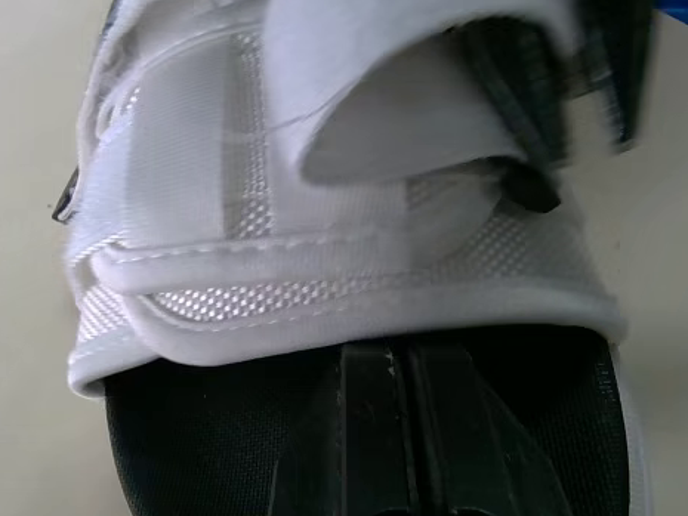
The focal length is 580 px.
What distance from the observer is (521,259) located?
0.085 m

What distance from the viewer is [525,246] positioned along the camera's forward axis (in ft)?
0.284

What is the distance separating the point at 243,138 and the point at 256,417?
4.3 centimetres

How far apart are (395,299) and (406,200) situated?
0.013 m

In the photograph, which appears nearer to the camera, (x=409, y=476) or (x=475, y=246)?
(x=409, y=476)

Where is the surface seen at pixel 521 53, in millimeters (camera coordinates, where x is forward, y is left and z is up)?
(68, -20, 23)

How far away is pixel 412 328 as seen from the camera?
7.9cm

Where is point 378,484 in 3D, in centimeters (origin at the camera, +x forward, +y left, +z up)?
(5.9, -0.4, -2.4)

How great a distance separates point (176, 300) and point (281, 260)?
18 mm

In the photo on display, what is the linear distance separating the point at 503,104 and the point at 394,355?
3.4 cm

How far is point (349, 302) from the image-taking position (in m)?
0.079

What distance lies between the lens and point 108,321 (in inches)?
3.72

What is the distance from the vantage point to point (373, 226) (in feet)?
0.254

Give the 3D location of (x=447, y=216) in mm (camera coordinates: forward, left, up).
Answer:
(80, -14, 6)

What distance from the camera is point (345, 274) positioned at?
79 millimetres

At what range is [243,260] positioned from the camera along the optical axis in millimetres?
80

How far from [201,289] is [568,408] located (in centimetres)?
5.9

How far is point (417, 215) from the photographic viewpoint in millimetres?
78

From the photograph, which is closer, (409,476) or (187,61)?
(409,476)

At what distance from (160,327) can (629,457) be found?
0.073 metres
